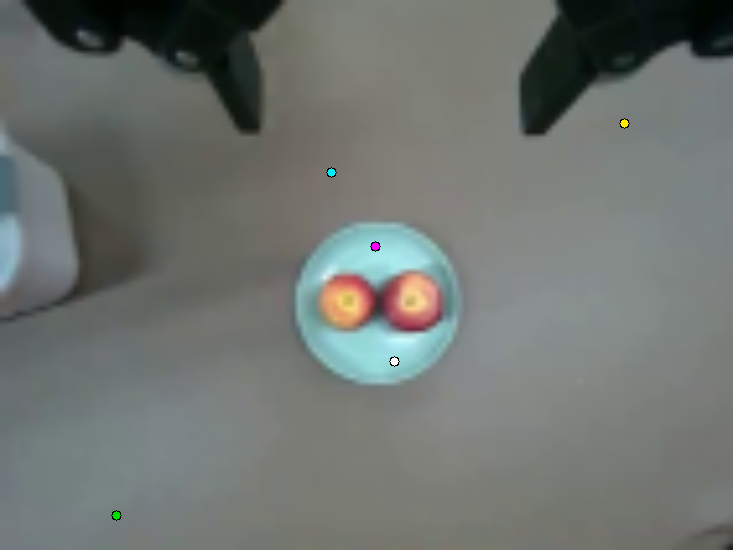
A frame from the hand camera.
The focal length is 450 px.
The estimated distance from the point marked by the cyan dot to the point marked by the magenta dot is 4.8 inches.
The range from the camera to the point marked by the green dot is 21.3 inches.
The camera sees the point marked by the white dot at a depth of 21.6 inches.
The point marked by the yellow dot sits 23.8 inches from the camera.
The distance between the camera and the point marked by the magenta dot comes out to 22.5 inches.
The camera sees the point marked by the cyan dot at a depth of 23.7 inches.
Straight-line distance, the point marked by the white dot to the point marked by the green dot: 15.4 inches.
